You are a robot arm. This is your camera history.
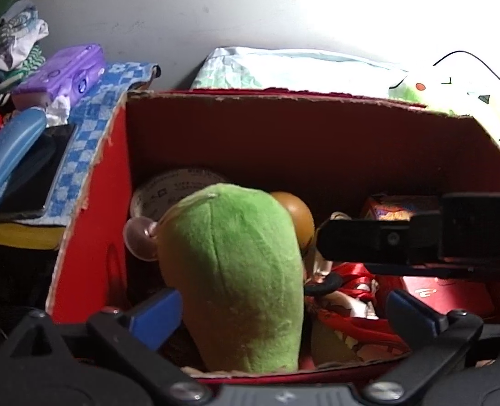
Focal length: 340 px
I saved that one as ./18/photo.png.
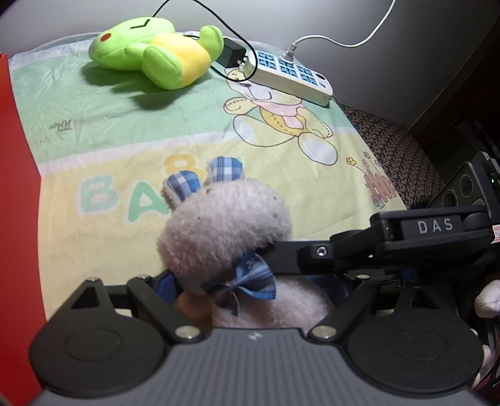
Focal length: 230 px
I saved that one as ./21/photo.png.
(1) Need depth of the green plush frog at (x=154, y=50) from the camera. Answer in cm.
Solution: 19.2
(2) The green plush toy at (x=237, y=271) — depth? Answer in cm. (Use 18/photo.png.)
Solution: 15.3
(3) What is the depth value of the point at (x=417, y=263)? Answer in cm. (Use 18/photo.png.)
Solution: 10.8
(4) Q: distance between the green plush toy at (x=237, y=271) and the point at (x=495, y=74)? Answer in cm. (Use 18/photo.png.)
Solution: 78.0
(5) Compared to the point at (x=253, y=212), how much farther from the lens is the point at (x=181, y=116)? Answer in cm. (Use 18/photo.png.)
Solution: 7.1
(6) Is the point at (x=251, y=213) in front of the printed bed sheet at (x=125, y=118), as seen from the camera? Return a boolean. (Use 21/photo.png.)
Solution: true
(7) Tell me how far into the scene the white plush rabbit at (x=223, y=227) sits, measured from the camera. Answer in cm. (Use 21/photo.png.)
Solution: 11.4
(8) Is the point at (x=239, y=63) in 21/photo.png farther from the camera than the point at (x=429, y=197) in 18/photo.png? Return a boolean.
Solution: true
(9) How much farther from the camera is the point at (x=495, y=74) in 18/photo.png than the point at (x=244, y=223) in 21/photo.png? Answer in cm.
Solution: 47.1
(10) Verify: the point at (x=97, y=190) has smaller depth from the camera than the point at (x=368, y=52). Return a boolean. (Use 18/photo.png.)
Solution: true
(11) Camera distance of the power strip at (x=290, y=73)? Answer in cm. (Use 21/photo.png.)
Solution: 35.9
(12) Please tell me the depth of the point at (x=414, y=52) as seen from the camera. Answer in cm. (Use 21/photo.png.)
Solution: 59.9
